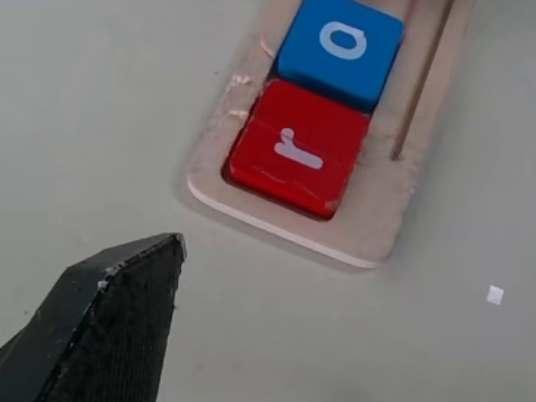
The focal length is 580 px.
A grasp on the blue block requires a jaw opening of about 1.2in.
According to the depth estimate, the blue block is 6.6in from the camera.
